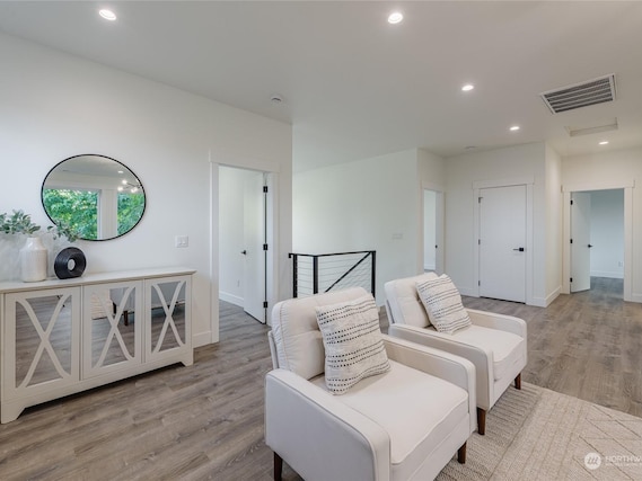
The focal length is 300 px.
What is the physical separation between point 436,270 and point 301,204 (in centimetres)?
336

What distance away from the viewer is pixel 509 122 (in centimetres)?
415

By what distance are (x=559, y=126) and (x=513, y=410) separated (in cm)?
398

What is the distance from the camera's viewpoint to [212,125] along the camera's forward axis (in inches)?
130

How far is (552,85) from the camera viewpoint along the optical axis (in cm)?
314

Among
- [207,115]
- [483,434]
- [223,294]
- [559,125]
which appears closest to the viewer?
[483,434]

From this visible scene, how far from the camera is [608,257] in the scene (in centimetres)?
804

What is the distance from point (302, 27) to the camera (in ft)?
7.17

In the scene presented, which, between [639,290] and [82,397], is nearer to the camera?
[82,397]

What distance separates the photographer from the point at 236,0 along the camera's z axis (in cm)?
191

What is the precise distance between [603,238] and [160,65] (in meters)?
10.2

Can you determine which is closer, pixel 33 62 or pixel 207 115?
pixel 33 62

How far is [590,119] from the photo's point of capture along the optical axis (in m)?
4.12

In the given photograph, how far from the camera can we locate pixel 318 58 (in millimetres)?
2572

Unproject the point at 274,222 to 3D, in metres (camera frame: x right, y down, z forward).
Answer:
(-0.60, -0.23, 3.87)

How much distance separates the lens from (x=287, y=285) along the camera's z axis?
4021 millimetres

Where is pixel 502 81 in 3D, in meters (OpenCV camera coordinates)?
(1.75, -1.54, 3.04)

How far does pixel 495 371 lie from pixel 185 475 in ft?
6.12

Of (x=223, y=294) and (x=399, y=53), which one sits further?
(x=223, y=294)

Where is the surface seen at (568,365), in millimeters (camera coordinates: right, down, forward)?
(2266, 1154, 2924)

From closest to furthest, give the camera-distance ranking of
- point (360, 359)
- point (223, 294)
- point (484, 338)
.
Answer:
point (360, 359) < point (484, 338) < point (223, 294)

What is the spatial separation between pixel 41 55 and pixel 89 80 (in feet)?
1.08

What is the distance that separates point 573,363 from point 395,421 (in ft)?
8.74
